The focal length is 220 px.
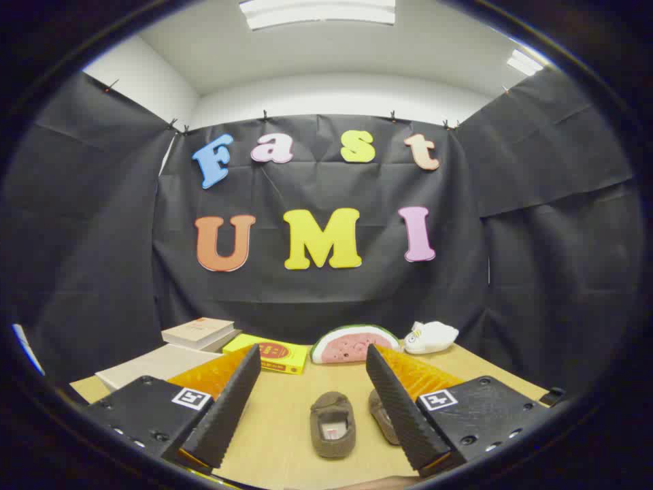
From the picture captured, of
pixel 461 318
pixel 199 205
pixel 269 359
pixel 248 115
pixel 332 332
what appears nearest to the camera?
pixel 269 359

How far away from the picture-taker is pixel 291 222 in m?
1.041

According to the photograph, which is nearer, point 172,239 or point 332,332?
point 332,332

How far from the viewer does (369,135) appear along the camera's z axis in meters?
1.132

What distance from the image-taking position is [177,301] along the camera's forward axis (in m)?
0.941

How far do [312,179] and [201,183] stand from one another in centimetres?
66.2

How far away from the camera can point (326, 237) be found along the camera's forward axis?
1.028 m

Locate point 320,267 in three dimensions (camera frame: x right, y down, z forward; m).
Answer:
(-0.030, 0.116, 1.005)

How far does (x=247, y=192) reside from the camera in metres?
1.070

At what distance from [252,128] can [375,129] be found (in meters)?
0.775

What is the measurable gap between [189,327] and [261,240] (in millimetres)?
572

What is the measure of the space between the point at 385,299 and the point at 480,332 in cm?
65.0

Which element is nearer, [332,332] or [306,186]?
[332,332]

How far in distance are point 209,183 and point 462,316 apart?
162.3 cm

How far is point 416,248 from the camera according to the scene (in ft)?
3.307

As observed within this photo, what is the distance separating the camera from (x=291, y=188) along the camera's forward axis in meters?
1.070

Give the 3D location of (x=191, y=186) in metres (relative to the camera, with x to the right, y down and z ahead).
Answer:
(-0.800, -0.402, 1.083)

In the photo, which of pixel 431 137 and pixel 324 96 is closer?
pixel 431 137

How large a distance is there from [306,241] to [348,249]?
201 mm

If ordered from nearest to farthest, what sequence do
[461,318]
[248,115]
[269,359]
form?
[269,359] → [461,318] → [248,115]

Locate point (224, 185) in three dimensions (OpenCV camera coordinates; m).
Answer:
(-0.564, -0.381, 1.081)

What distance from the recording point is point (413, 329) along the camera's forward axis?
725 millimetres

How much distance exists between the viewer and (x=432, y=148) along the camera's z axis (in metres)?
1.105
